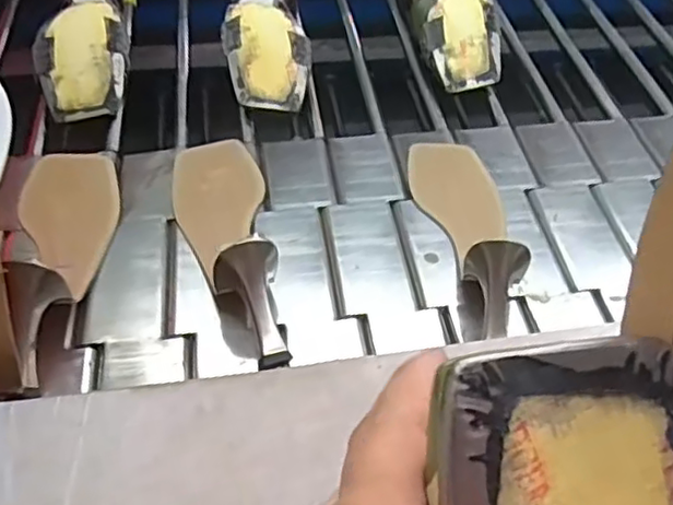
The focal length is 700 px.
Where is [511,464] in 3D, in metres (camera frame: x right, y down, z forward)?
(0.039, 0.047, 0.151)

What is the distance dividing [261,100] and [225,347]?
0.915 ft

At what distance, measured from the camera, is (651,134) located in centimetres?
71.1

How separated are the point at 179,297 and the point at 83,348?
0.255ft

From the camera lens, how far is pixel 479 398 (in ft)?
0.495

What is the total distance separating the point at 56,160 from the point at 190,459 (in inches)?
14.09

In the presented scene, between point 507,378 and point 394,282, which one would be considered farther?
point 394,282

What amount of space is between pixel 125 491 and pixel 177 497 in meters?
0.028

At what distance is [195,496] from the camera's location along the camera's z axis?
378mm

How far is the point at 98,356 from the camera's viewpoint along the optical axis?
0.509 m

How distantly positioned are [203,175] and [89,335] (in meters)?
0.181

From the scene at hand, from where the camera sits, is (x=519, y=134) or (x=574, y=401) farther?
(x=519, y=134)

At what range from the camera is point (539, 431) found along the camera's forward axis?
0.153 meters

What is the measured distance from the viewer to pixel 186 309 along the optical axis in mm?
543

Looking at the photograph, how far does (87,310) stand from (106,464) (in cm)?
17.2

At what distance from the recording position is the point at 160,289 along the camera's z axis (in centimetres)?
55.4

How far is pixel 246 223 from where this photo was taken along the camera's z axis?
23.62 inches

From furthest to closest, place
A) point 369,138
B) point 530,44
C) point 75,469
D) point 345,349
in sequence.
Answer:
point 530,44
point 369,138
point 345,349
point 75,469

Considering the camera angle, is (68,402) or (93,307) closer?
(68,402)

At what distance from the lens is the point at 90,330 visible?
521 mm

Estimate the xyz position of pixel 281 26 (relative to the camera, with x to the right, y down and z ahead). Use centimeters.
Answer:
(-5.3, -22.2, 71.0)

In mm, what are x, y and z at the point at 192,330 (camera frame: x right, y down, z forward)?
(-107, 59, 531)

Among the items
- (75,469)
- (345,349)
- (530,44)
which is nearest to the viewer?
(75,469)
